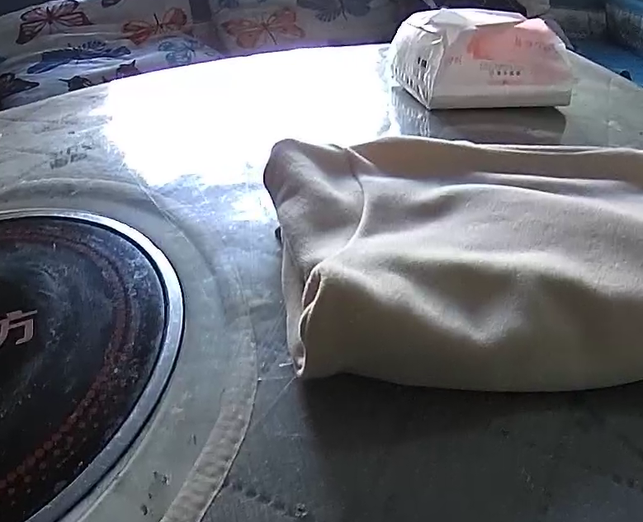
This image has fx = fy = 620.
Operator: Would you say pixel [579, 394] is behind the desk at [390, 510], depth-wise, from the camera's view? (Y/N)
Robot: Y
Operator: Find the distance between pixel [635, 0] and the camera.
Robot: about 84.3 inches
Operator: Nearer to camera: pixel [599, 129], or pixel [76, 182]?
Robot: pixel [76, 182]
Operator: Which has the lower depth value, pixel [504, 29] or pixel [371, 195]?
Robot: pixel [371, 195]
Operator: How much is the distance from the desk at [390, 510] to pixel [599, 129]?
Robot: about 14.5 inches
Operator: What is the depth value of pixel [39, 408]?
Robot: about 8.1 inches
